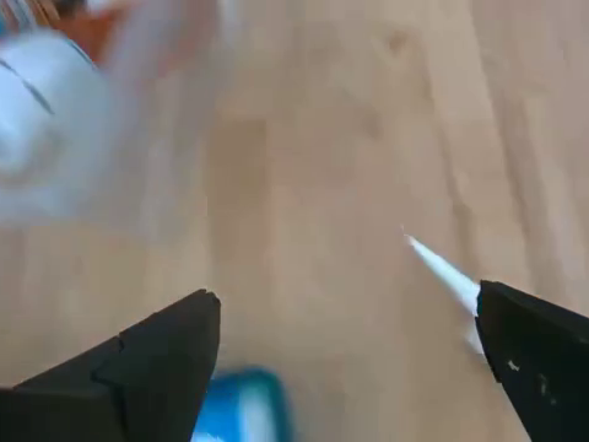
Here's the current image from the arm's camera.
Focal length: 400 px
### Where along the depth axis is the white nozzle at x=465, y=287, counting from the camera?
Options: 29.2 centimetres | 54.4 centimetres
29.2 centimetres

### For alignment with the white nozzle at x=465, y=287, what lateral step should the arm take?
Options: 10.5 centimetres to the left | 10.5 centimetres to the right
10.5 centimetres to the right

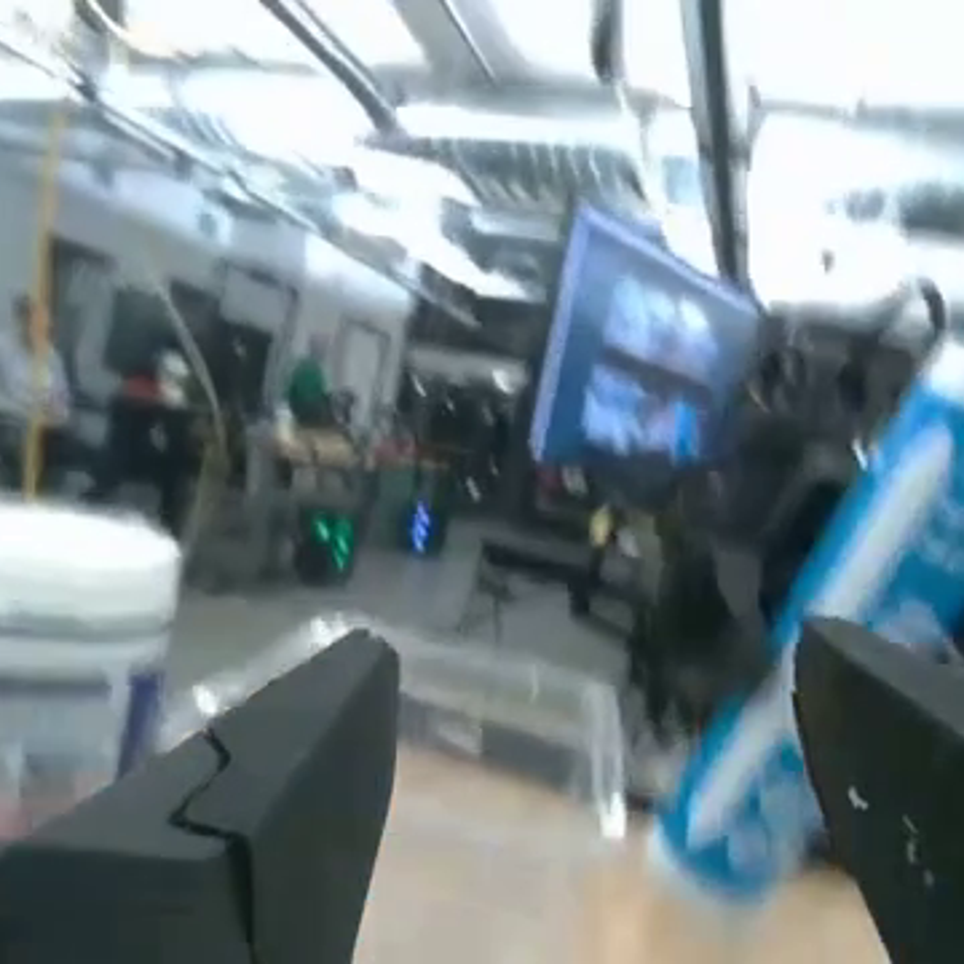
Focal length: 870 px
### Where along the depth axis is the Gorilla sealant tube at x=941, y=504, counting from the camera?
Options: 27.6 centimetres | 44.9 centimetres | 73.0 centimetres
27.6 centimetres

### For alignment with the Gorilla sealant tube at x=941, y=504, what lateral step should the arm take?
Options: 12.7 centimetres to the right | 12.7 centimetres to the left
12.7 centimetres to the right

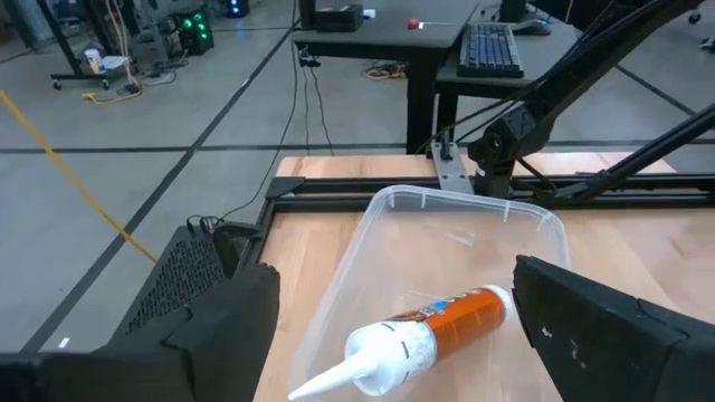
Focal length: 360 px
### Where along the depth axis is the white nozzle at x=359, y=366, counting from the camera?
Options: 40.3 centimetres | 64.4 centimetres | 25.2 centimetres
25.2 centimetres

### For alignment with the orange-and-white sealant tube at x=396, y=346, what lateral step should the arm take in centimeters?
1.5 centimetres to the right

